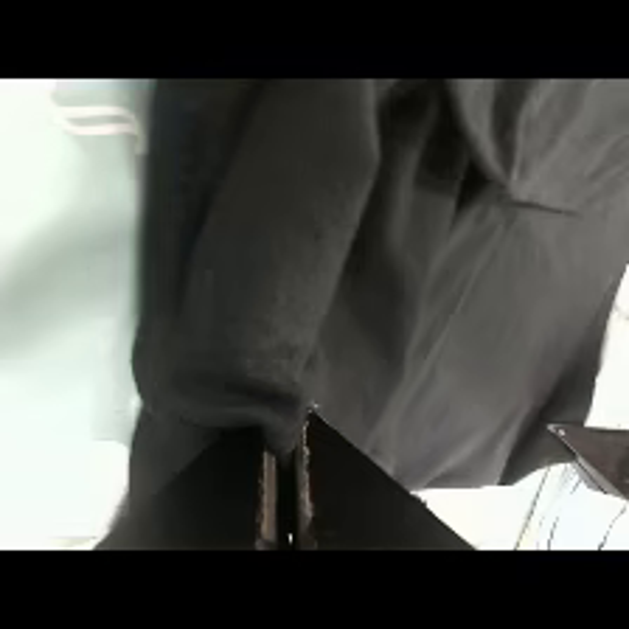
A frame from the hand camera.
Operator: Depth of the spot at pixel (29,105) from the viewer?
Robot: about 14.3 cm
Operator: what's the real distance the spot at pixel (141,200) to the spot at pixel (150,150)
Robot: about 1.3 cm
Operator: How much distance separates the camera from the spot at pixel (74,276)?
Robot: about 16.9 cm
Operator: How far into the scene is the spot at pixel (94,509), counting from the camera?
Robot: about 20.9 cm
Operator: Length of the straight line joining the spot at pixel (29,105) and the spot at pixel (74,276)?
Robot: about 4.3 cm
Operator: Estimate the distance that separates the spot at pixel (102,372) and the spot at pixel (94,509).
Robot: about 4.9 cm
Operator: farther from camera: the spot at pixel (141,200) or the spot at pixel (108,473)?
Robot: the spot at pixel (108,473)
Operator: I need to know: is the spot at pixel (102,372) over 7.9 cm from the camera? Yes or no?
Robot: yes
